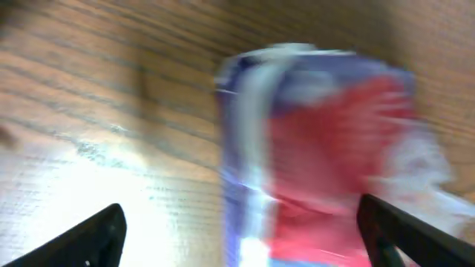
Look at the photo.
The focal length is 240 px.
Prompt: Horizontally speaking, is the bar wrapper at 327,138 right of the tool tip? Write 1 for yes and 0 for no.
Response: 1

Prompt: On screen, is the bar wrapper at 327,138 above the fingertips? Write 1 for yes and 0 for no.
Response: 1.

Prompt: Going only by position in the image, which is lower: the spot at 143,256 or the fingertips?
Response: The spot at 143,256 is lower in the image.

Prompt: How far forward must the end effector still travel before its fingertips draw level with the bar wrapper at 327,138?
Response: Around 3.7 inches to go.

